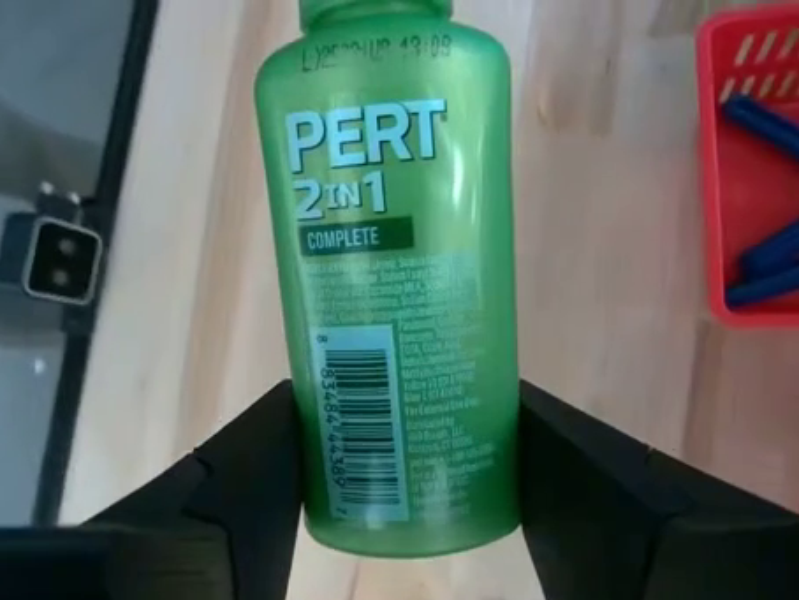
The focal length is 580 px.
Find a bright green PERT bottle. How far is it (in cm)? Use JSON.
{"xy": [389, 264], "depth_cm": 8.2}
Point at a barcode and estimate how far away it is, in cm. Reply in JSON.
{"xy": [363, 414], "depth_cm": 8.7}
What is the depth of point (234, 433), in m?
0.08
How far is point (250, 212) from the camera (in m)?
0.32
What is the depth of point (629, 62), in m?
0.26
